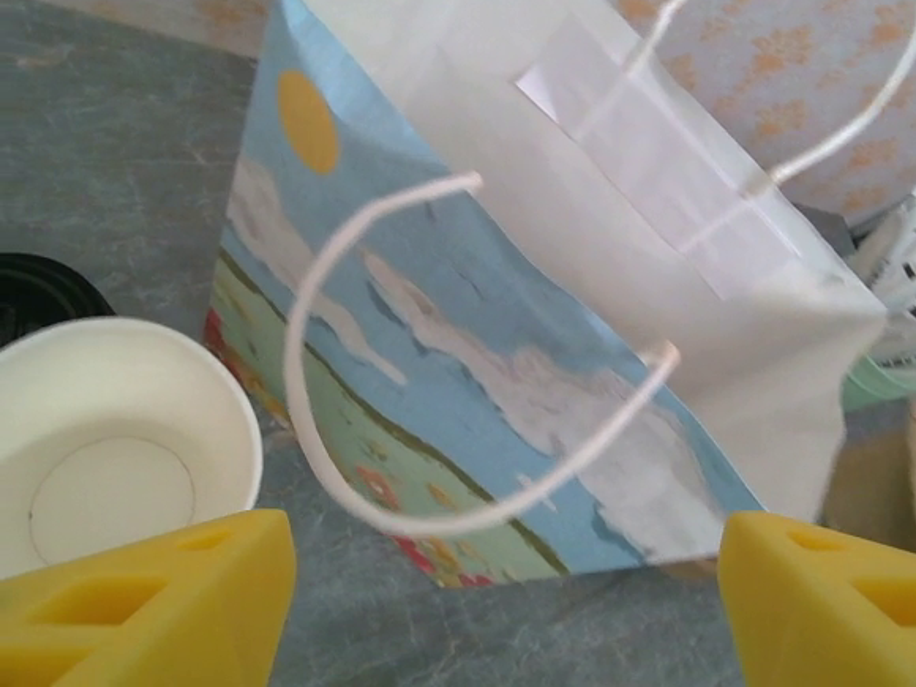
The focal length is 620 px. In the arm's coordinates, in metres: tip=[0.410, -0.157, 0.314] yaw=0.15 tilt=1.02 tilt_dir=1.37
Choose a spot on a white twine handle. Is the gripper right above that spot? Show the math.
White twine handle: at (493, 514)
Going straight down, the gripper lands at: (239, 606)
Error right in the picture ≈ 0.017 m
Error up in the picture ≈ 0.011 m
Picture right, in the arm's axes = (cos(yaw), sin(yaw)) = (cos(0.15), sin(0.15)) = (0.989, 0.149)
Picture up, in the arm's axes = (-sin(yaw), cos(yaw)) = (-0.149, 0.989)
Move = error right * picture right + error up * picture up = 0.017 * (0.989, 0.149) + 0.011 * (-0.149, 0.989) = (0.015, 0.013) m
Goal = tip + move = (0.410, -0.157) + (0.015, 0.013) = (0.425, -0.144) m
Distance to move = sqrt(0.015^2 + 0.013^2) = 0.01985 m
Lined up (within 0.02 m)? 0.01985 < 0.02, so yes
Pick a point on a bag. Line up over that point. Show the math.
Bag: at (458, 375)
Going straight down, the gripper lands at: (239, 606)
Error right in the picture ≈ 0.034 m
Error up in the picture ≈ 0.066 m
Picture right, in the arm's axes = (cos(yaw), sin(yaw)) = (cos(0.15), sin(0.15)) = (0.989, 0.149)
Picture up, in the arm's axes = (-sin(yaw), cos(yaw)) = (-0.149, 0.989)
Move = error right * picture right + error up * picture up = 0.034 * (0.989, 0.149) + 0.066 * (-0.149, 0.989) = (0.024, 0.070) m
Goal = tip + move = (0.410, -0.157) + (0.024, 0.070) = (0.434, -0.087) m
Distance to move = sqrt(0.024^2 + 0.070^2) = 0.074 m
Lined up before the move (within 0.02 m)? 0.074 >= 0.02, so no
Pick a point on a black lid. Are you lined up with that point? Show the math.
Black lid: at (43, 292)
Going straight down, the gripper lands at: (239, 606)
Error right in the picture ≈ -0.119 m
Error up in the picture ≈ 0.131 m
Picture right, in the arm's axes = (cos(yaw), sin(yaw)) = (cos(0.15), sin(0.15)) = (0.989, 0.149)
Picture up, in the arm's axes = (-sin(yaw), cos(yaw)) = (-0.149, 0.989)
Move = error right * picture right + error up * picture up = -0.119 * (0.989, 0.149) + 0.131 * (-0.149, 0.989) = (-0.137, 0.112) m
Goal = tip + move = (0.410, -0.157) + (-0.137, 0.112) = (0.273, -0.045) m
Distance to move = sqrt((-0.137)^2 + 0.112^2) = 0.177 m
Lined up (within 0.02 m)? 0.177 >= 0.02, so no
